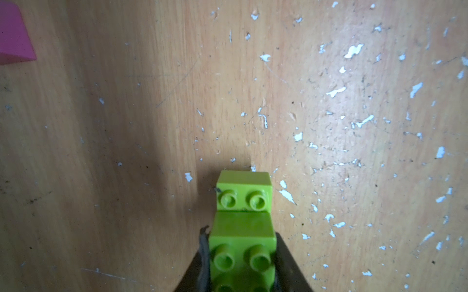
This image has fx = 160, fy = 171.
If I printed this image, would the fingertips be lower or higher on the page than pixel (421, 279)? In the image, the fingertips appear higher than pixel (421, 279).
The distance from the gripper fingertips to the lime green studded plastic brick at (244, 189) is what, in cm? The gap is 3.1 cm.
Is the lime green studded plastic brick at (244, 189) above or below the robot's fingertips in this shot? The lime green studded plastic brick at (244, 189) appears above the robot's fingertips in the shot.
